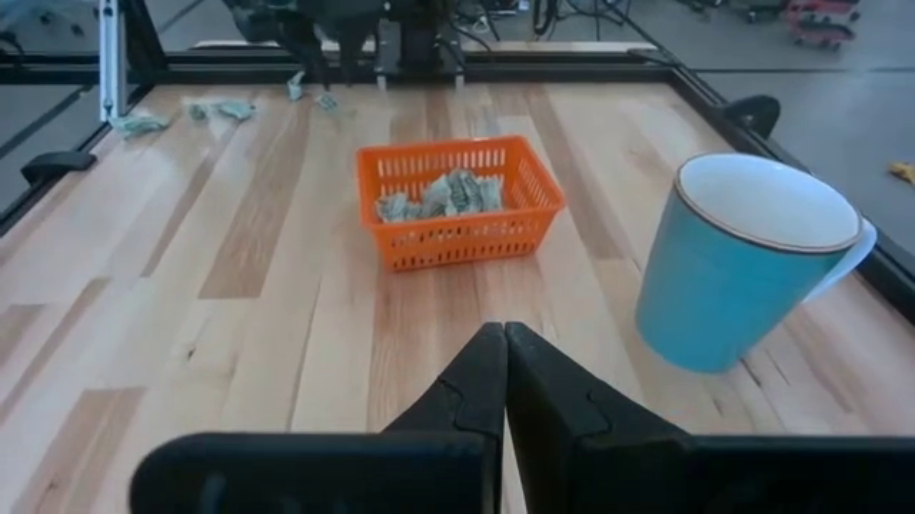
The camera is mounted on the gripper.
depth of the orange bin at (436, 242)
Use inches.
13.8in.
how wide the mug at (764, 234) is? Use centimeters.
9.2cm.
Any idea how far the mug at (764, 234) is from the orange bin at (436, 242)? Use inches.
8.2in.
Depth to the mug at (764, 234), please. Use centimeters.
23.1cm.
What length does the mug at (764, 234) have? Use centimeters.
13.9cm.
